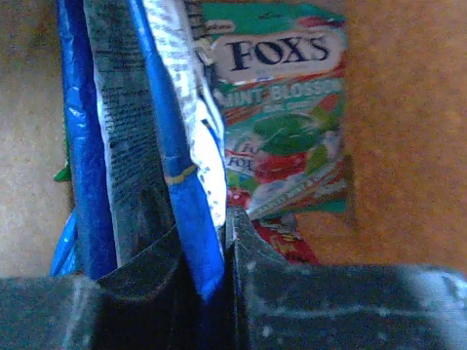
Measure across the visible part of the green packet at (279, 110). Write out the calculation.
True span ≈ 15.5 cm
Opposite edges: (273, 4), (285, 211)
Span in pixels = √((285 - 273)² + (211 - 4)²) = 207 px
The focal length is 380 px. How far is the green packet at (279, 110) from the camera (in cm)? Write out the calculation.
Depth = focal length × true span / span in pixels = 380 × 15.5 / 207 = 28.5 cm
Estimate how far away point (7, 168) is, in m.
0.219
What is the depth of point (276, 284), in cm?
3.4
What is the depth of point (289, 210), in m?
0.306
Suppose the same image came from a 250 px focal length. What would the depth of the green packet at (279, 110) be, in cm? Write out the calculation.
Depth = focal length × true span / span in pixels = 250 × 15.5 / 207 = 18.7 cm
